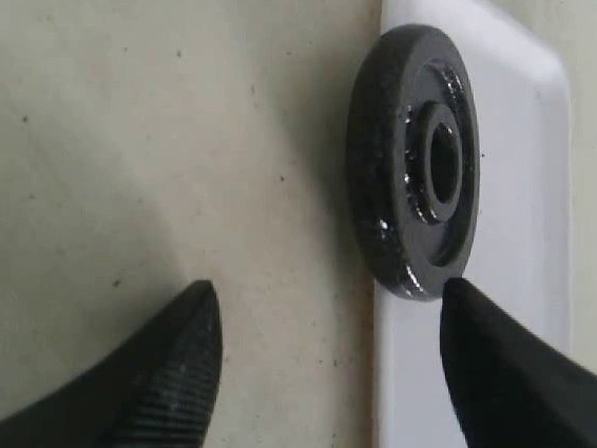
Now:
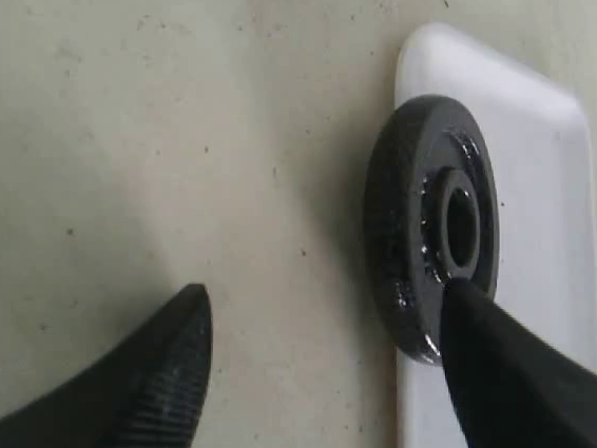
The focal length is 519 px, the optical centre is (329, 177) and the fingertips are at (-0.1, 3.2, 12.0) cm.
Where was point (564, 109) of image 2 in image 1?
[547, 66]
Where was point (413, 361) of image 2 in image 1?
[392, 294]
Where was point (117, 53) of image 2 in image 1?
out of view
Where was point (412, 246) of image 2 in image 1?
[395, 169]
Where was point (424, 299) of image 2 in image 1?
[406, 226]
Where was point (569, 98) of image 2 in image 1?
[551, 56]
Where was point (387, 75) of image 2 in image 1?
[373, 7]
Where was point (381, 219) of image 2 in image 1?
[364, 143]
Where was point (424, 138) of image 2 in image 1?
[410, 66]
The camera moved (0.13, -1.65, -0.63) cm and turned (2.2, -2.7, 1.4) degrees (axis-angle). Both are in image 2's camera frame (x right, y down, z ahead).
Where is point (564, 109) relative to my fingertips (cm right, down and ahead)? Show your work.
Match in image 1: (547, 66)
Lens distortion: small
Corrected for the turn = (547, 66) rotated by (-2.2, 2.7, -1.4) degrees = (572, 79)
Parallax in y = 79 - 109 = -30 px
Pixels from centre = 79 - 177 = -98 px
Depth = (focal length · move down - pixels from centre · move ahead) / parallax = (519 · (-1.65) - (-98) · (-0.63)) / (-30) = (-856.35 - 61.74) / (-30) = -918.09 / (-30) = 30.6 cm
Right of the camera ≈ 13.7 cm
Down from the camera ≈ -4.0 cm
From the fingertips = (right, down, depth) - fingertips = (13.7, -4.0, 30.6) - (-0.1, 3.2, 12.0) = (13.8, -7.2, 18.6) cm
Between the fingers? no
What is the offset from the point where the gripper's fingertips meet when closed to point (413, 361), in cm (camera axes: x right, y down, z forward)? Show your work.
Match in image 1: (392, 294)
Lens distortion: small
Corrected for the turn = (392, 294) rotated by (-2.2, 2.7, -1.4) degrees = (421, 314)
Parallax in y = 314 - 361 = -47 px
Pixels from centre = 314 - 177 = 137 px
Depth = (focal length · move down - pixels from centre · move ahead) / parallax = (519 · (-1.65) - 137 · (-0.63)) / (-47) = (-856.35 - (-86.31)) / (-47) = -770.04 / (-47) = 16.4 cm
Right of the camera = (x - centre x) · depth / focal length = (413 - 329) · 16.4 / 519 = 2.7 cm
Down from the camera = (y - centre y) · depth / focal length = (361 - 177) · 16.4 / 519 = 5.8 cm
From the fingertips = (right, down, depth) - fingertips = (2.7, 5.8, 16.4) - (-0.1, 3.2, 12.0) = (2.8, 2.6, 4.4) cm
Between the fingers? no
